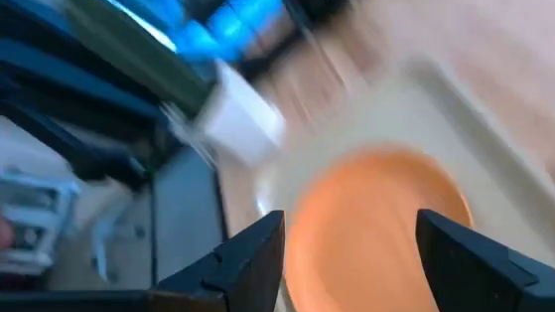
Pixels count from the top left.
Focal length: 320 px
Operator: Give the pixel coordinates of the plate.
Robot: (372, 247)
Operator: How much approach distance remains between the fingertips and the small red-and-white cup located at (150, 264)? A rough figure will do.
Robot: No small red-and-white cup in view, so I can't say.
